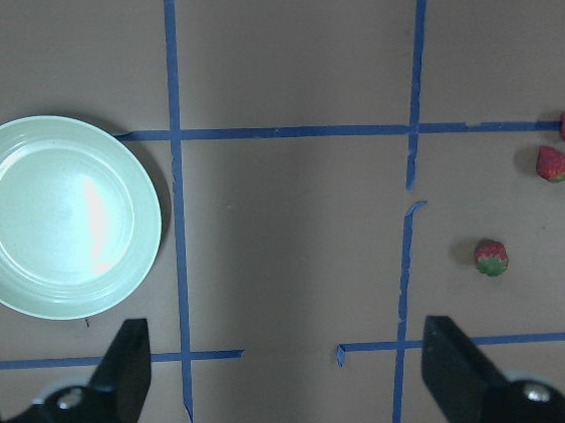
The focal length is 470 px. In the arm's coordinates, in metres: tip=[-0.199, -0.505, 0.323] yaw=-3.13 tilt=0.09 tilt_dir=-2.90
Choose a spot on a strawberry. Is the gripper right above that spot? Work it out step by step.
Strawberry: at (550, 163)
Spot straight below the gripper: (243, 196)
Offset right in the image: about 0.306 m
Offset up in the image: about 0.027 m
Image right, in the arm's axes = (cos(yaw), sin(yaw)) = (cos(-3.13), sin(-3.13)) = (-1.000, -0.012)
Image up, in the arm's axes = (-sin(yaw), cos(yaw)) = (0.012, -1.000)
Move = offset right * image right + offset up * image up = 0.306 * (-1.000, -0.012) + 0.027 * (0.012, -1.000) = (-0.306, -0.031) m
Goal = tip + move = (-0.199, -0.505) + (-0.306, -0.031) = (-0.505, -0.536) m
Length of the move = sqrt((-0.306)^2 + (-0.031)^2) = 0.308 m
Lined up (within 0.02 m)? 0.308 >= 0.02, so no
